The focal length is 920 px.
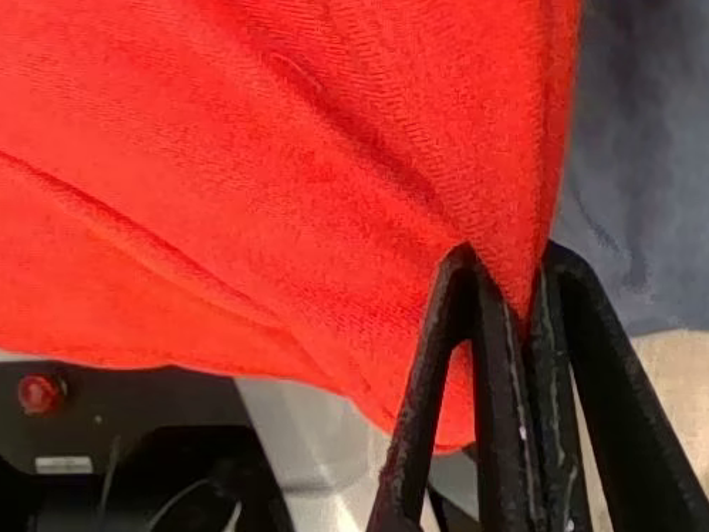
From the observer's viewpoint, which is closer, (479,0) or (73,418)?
(479,0)

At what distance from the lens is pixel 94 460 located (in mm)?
603

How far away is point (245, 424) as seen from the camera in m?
0.549

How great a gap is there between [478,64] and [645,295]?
9.3cm

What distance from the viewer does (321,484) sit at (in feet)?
1.755

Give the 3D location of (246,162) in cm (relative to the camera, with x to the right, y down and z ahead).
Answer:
(-1.9, -1.8, 16.6)

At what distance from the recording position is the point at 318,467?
53.4 centimetres

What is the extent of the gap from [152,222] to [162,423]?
411mm

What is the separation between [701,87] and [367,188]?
0.216 ft

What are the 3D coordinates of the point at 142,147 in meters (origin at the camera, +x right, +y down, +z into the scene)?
(-0.038, -0.022, 0.173)

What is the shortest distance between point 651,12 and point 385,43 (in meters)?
0.052

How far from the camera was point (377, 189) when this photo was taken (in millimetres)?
156

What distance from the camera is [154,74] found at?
166mm

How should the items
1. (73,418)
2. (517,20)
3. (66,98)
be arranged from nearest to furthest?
(517,20) → (66,98) → (73,418)

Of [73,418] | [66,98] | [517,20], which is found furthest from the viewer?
[73,418]

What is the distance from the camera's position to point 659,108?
0.170m

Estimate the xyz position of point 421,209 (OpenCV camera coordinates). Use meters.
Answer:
(0.012, -0.009, 0.153)

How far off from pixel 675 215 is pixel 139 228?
0.358 ft

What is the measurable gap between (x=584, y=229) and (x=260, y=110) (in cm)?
7.7

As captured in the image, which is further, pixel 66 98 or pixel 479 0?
pixel 66 98

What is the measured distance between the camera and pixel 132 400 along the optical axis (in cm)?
57.3

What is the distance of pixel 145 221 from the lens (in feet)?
0.602
